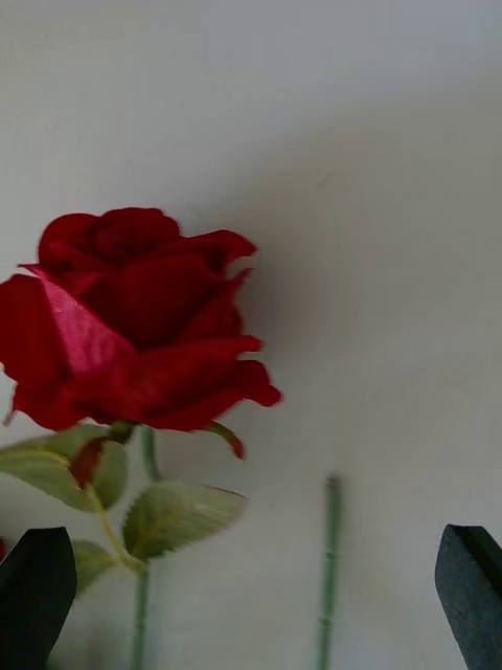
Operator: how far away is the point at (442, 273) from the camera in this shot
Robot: 0.154 metres
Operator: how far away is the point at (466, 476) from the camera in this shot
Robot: 0.168 metres
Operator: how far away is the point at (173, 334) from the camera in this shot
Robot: 0.117 metres
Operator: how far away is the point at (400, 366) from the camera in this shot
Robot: 0.163 metres
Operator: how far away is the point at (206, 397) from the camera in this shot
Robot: 0.122 metres
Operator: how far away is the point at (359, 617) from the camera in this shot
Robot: 0.187 metres
